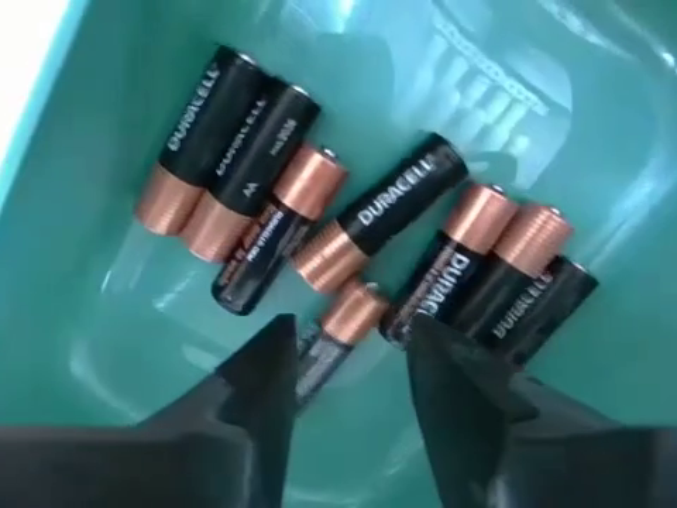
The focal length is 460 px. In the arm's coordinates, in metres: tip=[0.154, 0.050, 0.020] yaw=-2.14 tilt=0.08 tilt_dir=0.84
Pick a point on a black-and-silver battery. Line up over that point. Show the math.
Black-and-silver battery: at (563, 287)
Spot straight below the gripper: (347, 306)
Offset right in the picture ≈ 0.056 m
Offset up in the picture ≈ 0.007 m
Picture right, in the arm's axes = (cos(yaw), sin(yaw)) = (cos(-2.14), sin(-2.14)) = (-0.539, -0.842)
Picture up, in the arm's axes = (-sin(yaw), cos(yaw)) = (0.842, -0.539)
Move = offset right × picture right + offset up × picture up = 0.056 × (-0.539, -0.842) + 0.007 × (0.842, -0.539) = (-0.024, -0.051) m
Goal = tip + move = (0.154, 0.050) + (-0.024, -0.051) = (0.130, -0.001) m
Distance to move = √((-0.024)² + (-0.051)²) = 0.056 m
Lined up to begin with (within 0.02 m)? 0.056 ≥ 0.02, so no
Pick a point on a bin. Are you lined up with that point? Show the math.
Bin: at (583, 93)
Spot straight below the gripper: (347, 306)
Offset right in the picture ≈ 0.056 m
Offset up in the picture ≈ 0.055 m
Picture right, in the arm's axes = (cos(yaw), sin(yaw)) = (cos(-2.14), sin(-2.14)) = (-0.539, -0.842)
Picture up, in the arm's axes = (-sin(yaw), cos(yaw)) = (0.842, -0.539)
Move = offset right × picture right + offset up × picture up = 0.056 × (-0.539, -0.842) + 0.055 × (0.842, -0.539) = (0.016, -0.077) m
Goal = tip + move = (0.154, 0.050) + (0.016, -0.077) = (0.170, -0.027) m
Distance to move = √(0.016² + (-0.077)²) = 0.079 m
Lined up (within 0.02 m)? 0.079 ≥ 0.02, so no
